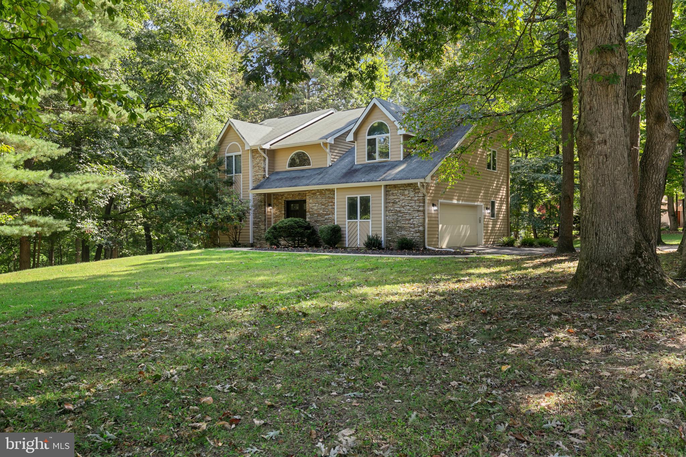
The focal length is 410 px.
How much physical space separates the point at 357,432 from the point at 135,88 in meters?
21.1

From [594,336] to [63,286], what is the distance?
1023 cm

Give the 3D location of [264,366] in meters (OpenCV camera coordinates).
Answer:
(-0.80, 1.41, 4.21)

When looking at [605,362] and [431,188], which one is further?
[431,188]

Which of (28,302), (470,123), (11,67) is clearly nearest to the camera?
(11,67)

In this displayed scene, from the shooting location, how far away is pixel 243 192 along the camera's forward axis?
73.3 ft

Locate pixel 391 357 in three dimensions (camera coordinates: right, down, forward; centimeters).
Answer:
(51, 137, 438)

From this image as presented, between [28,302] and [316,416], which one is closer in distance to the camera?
[316,416]

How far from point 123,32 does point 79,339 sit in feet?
63.4

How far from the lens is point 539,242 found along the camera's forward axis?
63.2 feet

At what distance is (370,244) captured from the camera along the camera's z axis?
17.2 meters

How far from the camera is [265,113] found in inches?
1437

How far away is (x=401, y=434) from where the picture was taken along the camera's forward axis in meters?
2.96

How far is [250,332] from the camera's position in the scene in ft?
17.4

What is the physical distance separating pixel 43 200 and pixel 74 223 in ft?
16.1

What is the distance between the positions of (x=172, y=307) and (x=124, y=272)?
18.3 ft

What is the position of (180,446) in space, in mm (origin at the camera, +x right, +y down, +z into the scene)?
(-1134, 1525, 2881)

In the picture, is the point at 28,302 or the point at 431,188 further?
the point at 431,188

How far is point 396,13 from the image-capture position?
723 centimetres

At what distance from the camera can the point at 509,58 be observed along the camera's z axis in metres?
9.98

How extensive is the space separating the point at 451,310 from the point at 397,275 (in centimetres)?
343

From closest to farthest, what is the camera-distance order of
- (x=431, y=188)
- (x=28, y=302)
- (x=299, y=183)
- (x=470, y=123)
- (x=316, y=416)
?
(x=316, y=416), (x=28, y=302), (x=470, y=123), (x=431, y=188), (x=299, y=183)

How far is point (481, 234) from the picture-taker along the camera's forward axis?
66.7 feet
